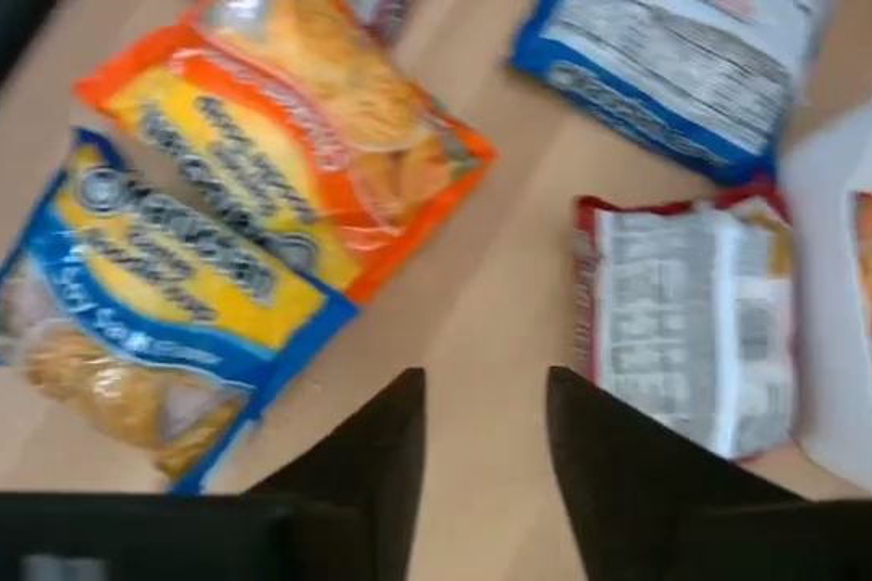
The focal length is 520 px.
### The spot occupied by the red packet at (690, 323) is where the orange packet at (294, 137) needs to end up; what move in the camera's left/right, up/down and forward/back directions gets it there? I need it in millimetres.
right 176 mm, down 79 mm, forward 20 mm

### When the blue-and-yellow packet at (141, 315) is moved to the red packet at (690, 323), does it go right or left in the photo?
right

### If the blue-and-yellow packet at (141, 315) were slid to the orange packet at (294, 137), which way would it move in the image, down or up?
up

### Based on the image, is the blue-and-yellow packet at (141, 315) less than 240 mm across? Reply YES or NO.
YES

